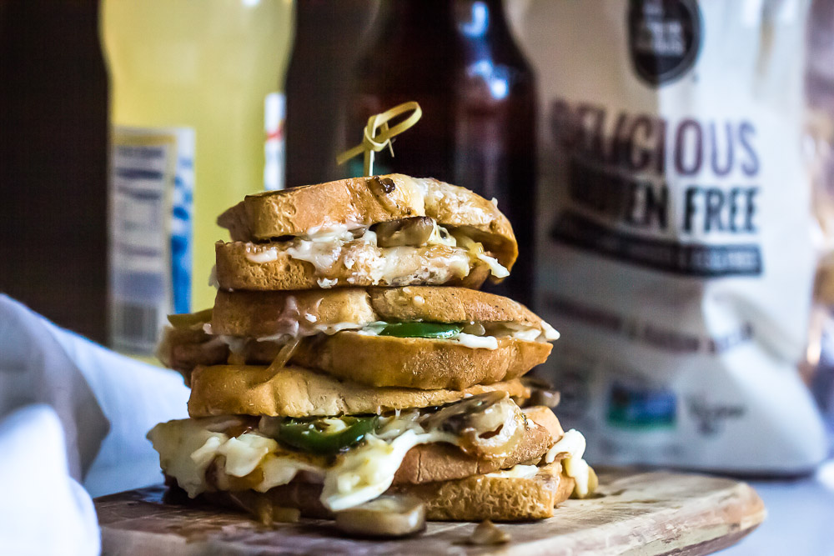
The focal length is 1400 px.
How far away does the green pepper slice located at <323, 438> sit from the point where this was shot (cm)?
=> Around 39.1 cm
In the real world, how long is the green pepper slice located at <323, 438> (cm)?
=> Around 2.7 cm
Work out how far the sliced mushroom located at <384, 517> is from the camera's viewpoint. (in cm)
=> Around 37.0 cm
